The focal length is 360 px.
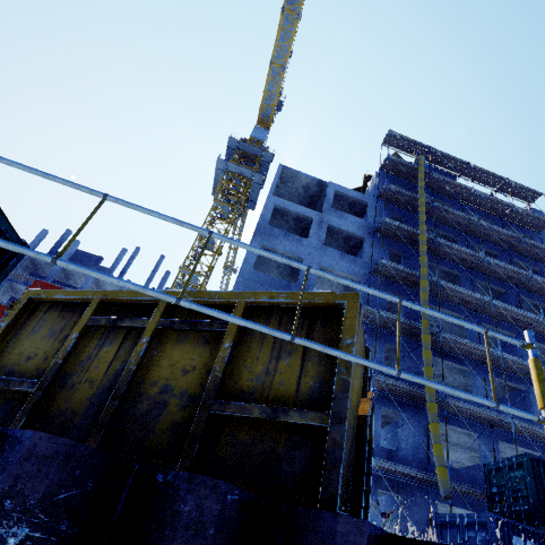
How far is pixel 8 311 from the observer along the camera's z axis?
3947 mm

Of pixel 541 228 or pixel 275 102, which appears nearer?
pixel 541 228

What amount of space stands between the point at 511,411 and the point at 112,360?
3028 mm

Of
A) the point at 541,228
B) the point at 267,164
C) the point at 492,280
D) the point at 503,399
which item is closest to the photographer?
the point at 503,399

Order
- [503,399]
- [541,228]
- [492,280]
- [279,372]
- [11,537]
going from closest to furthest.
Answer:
1. [11,537]
2. [279,372]
3. [503,399]
4. [492,280]
5. [541,228]

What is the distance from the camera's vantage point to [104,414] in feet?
9.06

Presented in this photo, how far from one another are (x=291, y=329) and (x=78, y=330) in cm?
206

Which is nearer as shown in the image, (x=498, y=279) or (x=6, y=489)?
(x=6, y=489)

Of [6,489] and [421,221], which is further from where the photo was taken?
[421,221]

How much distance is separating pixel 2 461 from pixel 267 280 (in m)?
20.6

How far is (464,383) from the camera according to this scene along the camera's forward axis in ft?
78.4

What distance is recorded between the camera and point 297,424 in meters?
2.35

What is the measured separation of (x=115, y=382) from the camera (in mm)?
3015

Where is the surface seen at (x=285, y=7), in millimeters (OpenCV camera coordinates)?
(1532, -28327, 41102)

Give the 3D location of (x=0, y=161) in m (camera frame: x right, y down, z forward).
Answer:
(-1.49, -0.60, 2.12)

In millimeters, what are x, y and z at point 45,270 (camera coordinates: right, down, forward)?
(-28667, -32, 47655)

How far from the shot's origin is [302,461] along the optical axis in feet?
7.17

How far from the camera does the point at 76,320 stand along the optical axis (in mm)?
3681

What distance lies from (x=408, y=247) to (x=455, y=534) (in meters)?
18.6

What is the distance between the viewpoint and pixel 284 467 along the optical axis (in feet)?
7.19

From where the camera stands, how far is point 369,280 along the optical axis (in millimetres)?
23424

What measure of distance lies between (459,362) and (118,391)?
23173mm

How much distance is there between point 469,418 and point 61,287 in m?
41.9
